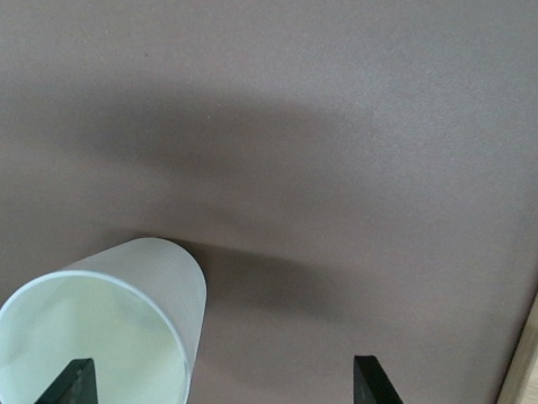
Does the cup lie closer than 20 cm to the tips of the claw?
Yes

